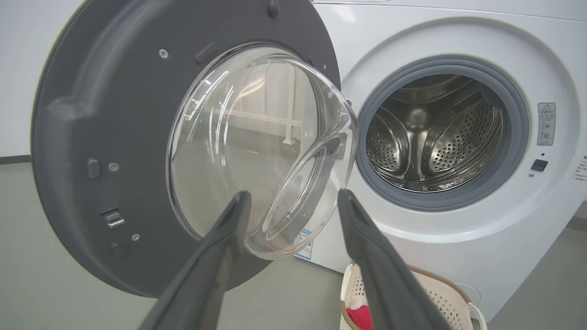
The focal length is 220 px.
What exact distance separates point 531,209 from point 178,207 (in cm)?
68.1

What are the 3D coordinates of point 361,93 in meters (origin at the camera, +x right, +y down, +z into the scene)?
(0.154, -0.197, 0.521)

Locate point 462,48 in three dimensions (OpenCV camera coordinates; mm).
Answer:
(323, -251, 420)

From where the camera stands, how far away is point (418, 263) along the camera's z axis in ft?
2.013

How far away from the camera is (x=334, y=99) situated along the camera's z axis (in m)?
0.359

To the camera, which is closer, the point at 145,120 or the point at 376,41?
the point at 145,120

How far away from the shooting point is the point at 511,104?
1.387ft

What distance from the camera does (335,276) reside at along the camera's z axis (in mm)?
743

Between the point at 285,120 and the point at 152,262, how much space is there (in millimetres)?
241

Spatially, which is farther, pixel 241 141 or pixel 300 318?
pixel 300 318

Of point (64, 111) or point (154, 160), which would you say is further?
point (154, 160)

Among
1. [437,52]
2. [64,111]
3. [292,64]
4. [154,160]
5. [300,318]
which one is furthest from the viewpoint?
[300,318]

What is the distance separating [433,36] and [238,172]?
1.525 ft

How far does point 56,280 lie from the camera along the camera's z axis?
62.1 centimetres

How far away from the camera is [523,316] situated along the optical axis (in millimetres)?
656

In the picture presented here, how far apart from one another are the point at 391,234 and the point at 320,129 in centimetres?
39.2

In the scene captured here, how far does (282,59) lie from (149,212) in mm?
242

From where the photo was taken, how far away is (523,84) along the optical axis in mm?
406

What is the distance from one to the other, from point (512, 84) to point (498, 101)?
0.037 metres

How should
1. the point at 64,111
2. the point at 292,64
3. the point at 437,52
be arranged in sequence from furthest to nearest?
the point at 437,52, the point at 292,64, the point at 64,111

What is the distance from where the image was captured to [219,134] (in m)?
0.250

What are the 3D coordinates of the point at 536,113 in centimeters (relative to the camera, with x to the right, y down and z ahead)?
(47.2, -12.6, 41.5)

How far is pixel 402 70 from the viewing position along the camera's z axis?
0.477 m
